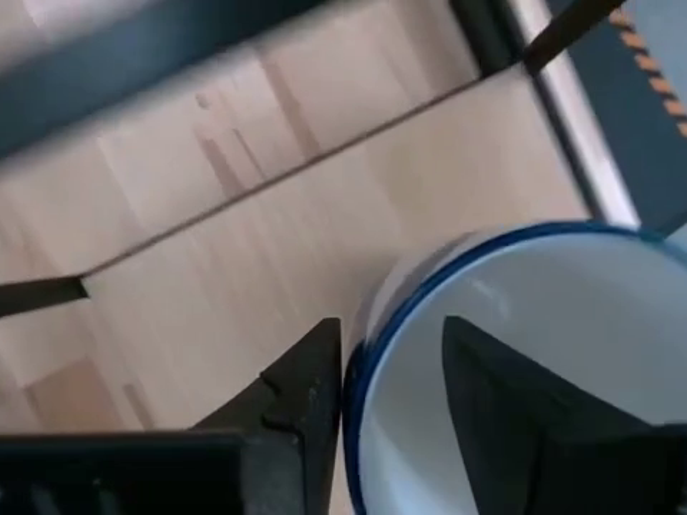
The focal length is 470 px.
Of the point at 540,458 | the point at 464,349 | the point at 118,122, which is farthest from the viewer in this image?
the point at 118,122

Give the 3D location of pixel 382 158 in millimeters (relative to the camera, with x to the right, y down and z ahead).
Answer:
(16, -40, 188)

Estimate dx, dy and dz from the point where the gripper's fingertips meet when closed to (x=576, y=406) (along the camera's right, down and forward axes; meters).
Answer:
(0.021, 0.002, -0.044)

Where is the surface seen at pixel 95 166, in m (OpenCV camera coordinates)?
(-0.121, -0.044, 0.226)

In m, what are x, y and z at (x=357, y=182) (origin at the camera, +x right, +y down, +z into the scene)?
(0.006, -0.030, 0.188)

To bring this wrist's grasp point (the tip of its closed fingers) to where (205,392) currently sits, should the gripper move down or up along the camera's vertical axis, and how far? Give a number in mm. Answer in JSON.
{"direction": "down", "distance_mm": 36}

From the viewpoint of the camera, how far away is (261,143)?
0.230m

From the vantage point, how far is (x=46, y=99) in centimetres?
22.3

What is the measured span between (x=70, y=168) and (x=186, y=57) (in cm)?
7.8

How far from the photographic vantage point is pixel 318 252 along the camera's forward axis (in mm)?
189

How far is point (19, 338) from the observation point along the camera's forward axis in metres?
0.229

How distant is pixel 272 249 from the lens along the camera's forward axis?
0.187m

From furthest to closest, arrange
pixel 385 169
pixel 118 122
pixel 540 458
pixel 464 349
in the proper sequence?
pixel 118 122
pixel 385 169
pixel 464 349
pixel 540 458

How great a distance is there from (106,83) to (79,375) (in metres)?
0.144

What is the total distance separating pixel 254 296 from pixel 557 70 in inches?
7.15

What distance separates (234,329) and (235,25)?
14.8 centimetres

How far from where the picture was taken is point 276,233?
187 millimetres

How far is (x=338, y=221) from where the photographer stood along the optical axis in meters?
0.188

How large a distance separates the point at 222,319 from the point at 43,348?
0.110 metres

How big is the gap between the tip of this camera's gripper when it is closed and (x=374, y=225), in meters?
0.087

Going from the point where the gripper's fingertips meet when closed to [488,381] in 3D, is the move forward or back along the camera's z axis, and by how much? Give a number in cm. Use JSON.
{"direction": "back", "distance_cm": 3.2}

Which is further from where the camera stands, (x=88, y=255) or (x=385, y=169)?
(x=88, y=255)

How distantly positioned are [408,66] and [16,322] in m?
0.232

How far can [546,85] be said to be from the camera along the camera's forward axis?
0.728 feet

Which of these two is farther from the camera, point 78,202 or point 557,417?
point 78,202

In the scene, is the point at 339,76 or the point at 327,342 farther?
the point at 339,76

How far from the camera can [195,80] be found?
0.227 metres
